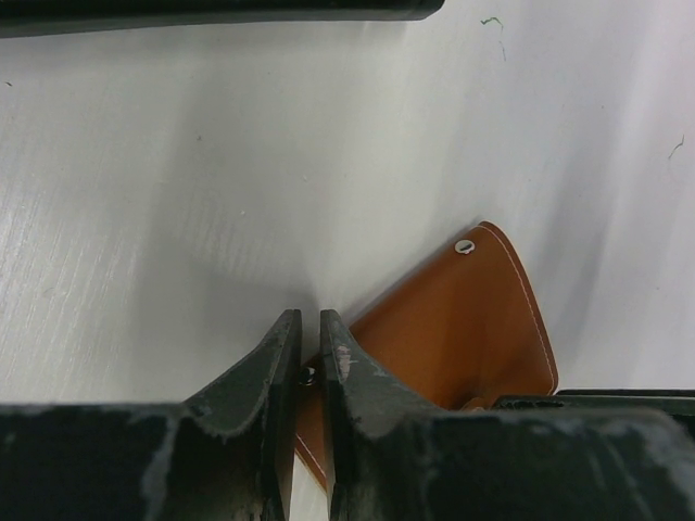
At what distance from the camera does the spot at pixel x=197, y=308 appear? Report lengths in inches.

Around 5.3 inches.

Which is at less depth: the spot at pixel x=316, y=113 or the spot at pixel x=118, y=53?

The spot at pixel x=118, y=53.

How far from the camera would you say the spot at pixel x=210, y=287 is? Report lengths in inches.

Around 5.4 inches.

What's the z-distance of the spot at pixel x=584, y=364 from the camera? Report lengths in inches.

Around 9.0 inches.

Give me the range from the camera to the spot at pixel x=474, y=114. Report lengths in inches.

Around 7.1 inches.

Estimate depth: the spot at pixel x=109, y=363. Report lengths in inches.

Around 4.9 inches.

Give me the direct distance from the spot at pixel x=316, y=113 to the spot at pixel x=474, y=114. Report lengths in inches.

Around 2.6 inches.

